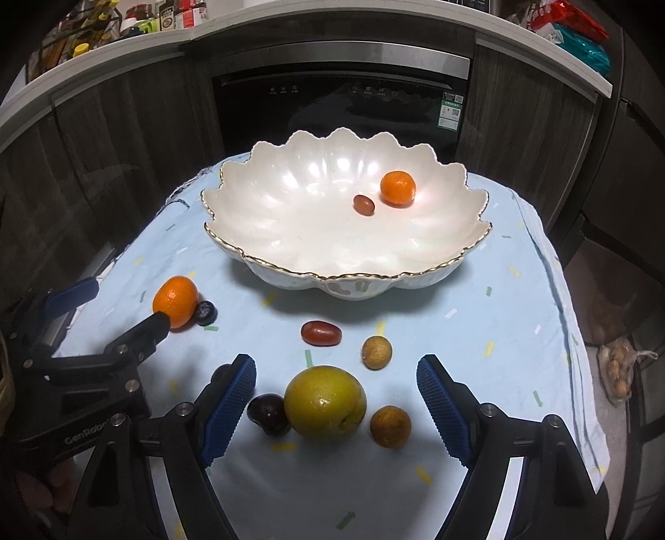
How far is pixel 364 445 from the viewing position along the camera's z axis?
5.57 inches

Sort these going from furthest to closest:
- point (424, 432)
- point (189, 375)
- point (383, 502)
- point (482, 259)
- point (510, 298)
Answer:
point (482, 259), point (510, 298), point (189, 375), point (424, 432), point (383, 502)

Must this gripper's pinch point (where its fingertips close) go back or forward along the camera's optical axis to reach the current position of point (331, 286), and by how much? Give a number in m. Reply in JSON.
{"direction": "forward", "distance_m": 0.030}

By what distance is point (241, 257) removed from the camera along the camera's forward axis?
175mm

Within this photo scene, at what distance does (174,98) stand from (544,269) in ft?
2.524

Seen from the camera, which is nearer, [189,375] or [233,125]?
[189,375]

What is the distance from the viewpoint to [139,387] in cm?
7.6

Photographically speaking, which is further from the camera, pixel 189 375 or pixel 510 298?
pixel 510 298

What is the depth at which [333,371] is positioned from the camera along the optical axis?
13.7cm

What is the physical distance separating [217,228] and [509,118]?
1.885ft

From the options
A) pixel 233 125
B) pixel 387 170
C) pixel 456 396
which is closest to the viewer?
pixel 456 396

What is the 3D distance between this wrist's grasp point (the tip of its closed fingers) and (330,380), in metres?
0.015

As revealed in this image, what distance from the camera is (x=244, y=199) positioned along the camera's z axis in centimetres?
26.6

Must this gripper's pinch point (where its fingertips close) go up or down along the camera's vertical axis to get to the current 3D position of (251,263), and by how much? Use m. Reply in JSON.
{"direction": "up", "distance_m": 0.052}

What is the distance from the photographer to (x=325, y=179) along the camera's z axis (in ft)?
1.062

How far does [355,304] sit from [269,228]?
0.420 feet

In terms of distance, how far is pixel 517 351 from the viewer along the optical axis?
0.176 meters

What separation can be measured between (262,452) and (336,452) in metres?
0.048

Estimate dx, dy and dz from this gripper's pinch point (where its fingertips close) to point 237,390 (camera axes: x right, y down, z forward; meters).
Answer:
(-0.041, 0.005, -0.038)

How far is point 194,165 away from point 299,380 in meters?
0.657

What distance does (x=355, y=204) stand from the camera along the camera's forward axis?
0.282 m

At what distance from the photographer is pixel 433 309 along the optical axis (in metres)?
0.208

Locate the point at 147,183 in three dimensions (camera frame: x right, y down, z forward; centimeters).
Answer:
(-41.2, -22.7, 40.9)

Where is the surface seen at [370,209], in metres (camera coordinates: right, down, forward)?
(0.039, -0.088, 0.276)

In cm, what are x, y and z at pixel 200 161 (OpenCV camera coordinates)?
(-36.8, -34.1, 55.8)

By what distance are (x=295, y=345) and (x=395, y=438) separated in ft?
0.330

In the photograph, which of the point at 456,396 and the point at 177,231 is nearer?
the point at 456,396
